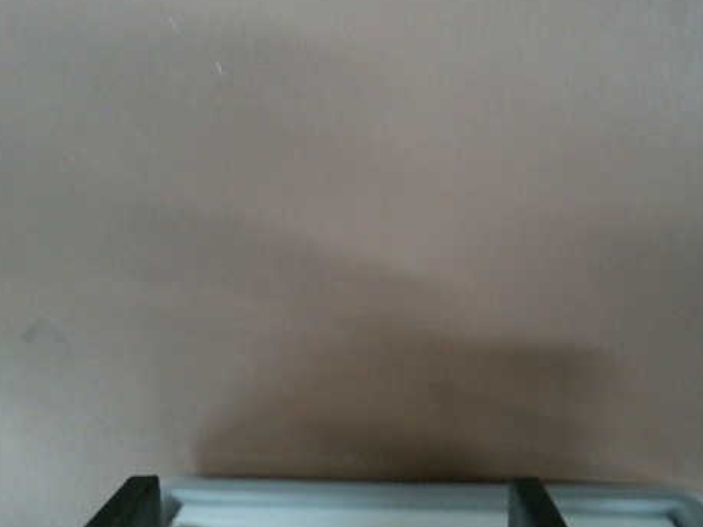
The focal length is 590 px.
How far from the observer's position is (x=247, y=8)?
244 mm

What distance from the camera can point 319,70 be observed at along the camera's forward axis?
0.246m

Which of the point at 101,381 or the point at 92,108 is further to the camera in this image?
the point at 101,381

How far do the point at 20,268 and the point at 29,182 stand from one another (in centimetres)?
4.8

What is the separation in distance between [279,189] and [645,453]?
21.7 cm

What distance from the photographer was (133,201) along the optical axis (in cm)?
28.1

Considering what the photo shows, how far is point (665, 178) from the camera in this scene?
9.29 inches

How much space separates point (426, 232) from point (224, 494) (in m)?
0.176

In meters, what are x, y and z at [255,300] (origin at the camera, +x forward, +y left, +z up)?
(0.288, 0.046, -0.018)

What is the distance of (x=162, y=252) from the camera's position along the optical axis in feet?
0.943

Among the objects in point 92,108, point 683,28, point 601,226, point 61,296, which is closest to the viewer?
point 683,28

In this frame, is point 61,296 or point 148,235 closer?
point 148,235

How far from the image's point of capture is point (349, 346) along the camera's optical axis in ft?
0.942

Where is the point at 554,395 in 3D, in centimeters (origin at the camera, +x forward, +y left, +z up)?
(27.7, -9.7, -6.3)

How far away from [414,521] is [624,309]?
144 mm

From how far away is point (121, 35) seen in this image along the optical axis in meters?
0.256

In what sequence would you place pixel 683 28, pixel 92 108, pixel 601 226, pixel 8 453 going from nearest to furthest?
pixel 683 28, pixel 601 226, pixel 92 108, pixel 8 453

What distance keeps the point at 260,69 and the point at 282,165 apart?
4.1 centimetres

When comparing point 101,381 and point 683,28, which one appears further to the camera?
point 101,381

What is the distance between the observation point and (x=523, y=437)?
0.945ft

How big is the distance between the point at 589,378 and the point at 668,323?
0.141ft

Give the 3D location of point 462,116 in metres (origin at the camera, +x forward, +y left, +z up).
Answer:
(0.242, -0.046, 0.060)

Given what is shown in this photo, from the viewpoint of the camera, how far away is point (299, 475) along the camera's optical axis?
1.050ft
